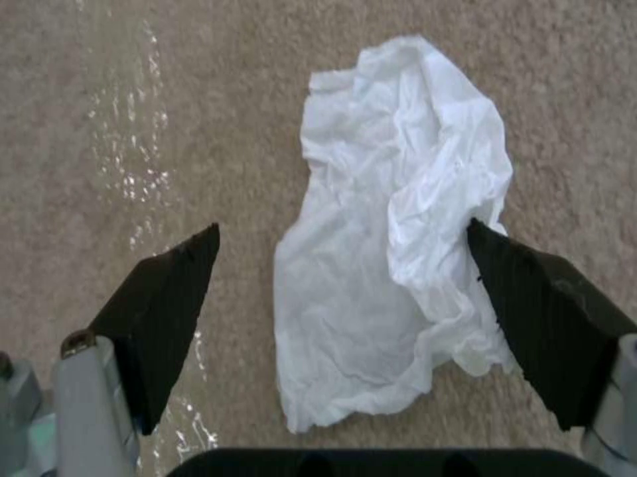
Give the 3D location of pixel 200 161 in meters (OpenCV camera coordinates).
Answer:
(-0.062, -0.029, 0.167)

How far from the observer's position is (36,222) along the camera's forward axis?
0.179 metres

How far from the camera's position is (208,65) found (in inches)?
6.94

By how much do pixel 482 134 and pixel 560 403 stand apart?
82mm

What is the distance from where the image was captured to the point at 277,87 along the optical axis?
0.550 feet

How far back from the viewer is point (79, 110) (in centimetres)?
18.6

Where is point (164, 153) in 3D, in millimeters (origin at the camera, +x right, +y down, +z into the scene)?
(-82, -33, 171)

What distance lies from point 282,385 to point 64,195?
0.482 ft

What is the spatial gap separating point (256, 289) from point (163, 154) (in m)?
0.076

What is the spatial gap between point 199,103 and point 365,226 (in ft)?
0.340

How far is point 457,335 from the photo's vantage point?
0.125 m

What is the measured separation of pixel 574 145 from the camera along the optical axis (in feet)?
0.468

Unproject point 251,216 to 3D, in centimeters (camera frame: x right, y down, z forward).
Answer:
(-3.3, -0.7, 15.8)

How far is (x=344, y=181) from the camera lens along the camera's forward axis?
147 millimetres

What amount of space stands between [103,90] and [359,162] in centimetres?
15.3

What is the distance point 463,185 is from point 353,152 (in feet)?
0.156

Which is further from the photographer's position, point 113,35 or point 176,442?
point 113,35

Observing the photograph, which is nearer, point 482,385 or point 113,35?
point 482,385

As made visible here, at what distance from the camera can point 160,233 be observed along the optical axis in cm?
16.4

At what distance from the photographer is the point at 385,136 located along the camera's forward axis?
142 millimetres

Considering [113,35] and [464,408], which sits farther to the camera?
[113,35]
